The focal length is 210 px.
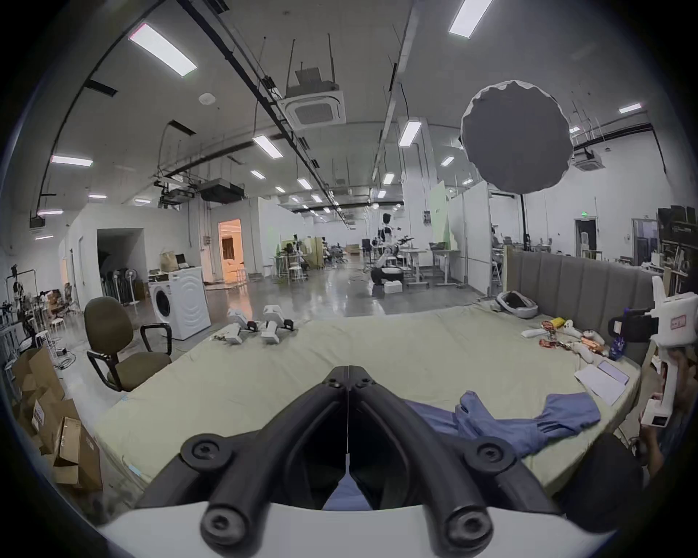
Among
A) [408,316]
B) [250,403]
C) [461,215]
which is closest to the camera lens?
[250,403]

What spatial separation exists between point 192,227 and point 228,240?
1594 mm

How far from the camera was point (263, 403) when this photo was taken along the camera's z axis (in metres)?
0.521

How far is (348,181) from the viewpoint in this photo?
7.990 meters

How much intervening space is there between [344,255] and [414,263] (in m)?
3.616

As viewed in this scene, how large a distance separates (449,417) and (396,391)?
0.185 metres

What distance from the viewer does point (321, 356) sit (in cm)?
80.9

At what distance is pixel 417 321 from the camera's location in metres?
1.103

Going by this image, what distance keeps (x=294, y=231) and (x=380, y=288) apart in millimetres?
5152

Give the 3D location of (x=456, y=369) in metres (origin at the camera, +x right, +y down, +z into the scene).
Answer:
(0.374, 0.313, 0.614)

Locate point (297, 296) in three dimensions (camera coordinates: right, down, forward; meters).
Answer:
(-1.077, 0.359, 4.230)

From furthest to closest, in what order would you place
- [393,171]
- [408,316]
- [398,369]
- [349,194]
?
1. [349,194]
2. [393,171]
3. [408,316]
4. [398,369]

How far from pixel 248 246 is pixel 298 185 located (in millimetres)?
3198

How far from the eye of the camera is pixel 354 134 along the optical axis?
244.36 inches

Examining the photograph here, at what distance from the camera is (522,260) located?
3.340 ft

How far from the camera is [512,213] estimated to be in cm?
725.7

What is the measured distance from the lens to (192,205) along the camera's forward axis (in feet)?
19.660

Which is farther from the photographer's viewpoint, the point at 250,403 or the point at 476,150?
the point at 476,150

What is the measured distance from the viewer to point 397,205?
24.852 feet

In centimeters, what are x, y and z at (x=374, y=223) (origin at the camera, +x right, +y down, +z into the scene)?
(100.5, -217.7, 774.7)

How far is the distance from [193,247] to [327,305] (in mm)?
6286

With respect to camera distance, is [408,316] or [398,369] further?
[408,316]

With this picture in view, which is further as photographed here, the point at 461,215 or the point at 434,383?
the point at 461,215
